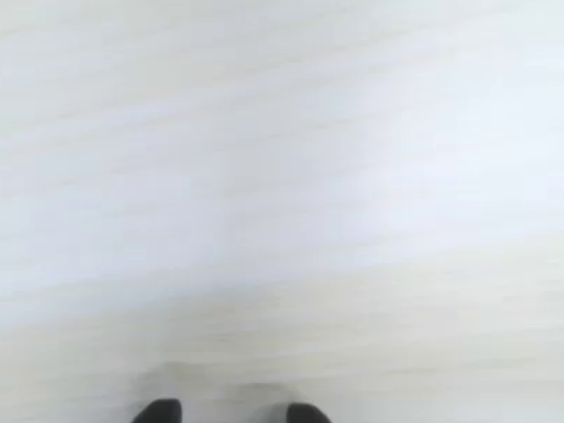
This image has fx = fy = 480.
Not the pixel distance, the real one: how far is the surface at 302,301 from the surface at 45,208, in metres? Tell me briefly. Estimated: 0.075 meters.
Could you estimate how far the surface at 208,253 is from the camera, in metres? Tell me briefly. Roughly 0.127 meters from the viewpoint.
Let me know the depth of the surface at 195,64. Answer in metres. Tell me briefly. 0.133 meters, roughly.
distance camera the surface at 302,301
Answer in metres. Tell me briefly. The depth is 0.127 meters.
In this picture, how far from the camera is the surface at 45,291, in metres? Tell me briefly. About 0.124 meters.
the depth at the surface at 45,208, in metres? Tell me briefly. It's roughly 0.127 meters from the lens.
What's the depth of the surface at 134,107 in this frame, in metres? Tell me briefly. I'd estimate 0.131 meters.
